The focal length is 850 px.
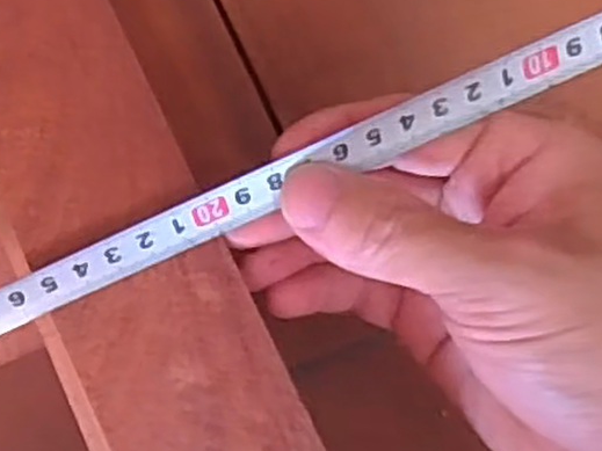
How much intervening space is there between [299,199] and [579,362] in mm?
77

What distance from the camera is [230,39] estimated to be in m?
0.357

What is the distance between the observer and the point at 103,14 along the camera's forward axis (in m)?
0.245

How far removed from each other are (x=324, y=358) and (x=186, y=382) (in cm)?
16.8

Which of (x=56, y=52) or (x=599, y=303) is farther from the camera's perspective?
(x=56, y=52)

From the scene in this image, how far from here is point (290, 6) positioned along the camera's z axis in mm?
361

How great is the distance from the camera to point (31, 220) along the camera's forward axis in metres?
0.238

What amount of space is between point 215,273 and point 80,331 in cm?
4.2

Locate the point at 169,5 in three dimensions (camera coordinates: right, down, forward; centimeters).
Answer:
(-5.5, -9.3, 35.5)

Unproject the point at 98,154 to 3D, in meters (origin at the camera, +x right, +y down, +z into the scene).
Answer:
(-0.059, -0.021, 0.244)

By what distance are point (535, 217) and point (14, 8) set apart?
15.6 cm

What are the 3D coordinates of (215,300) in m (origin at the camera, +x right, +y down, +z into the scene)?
(-0.025, 0.021, 0.245)

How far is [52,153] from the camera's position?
0.795ft

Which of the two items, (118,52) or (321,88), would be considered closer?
(118,52)

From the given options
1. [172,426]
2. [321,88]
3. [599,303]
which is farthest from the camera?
[321,88]

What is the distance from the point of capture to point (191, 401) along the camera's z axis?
0.792 feet

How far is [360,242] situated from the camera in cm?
23.5

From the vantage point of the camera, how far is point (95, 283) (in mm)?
239

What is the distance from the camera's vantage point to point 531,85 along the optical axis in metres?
0.261

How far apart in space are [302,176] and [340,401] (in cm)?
18.7

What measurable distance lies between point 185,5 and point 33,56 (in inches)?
4.93

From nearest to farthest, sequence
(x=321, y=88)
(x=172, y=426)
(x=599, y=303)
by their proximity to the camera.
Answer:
(x=599, y=303) → (x=172, y=426) → (x=321, y=88)

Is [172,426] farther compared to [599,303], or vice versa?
[172,426]
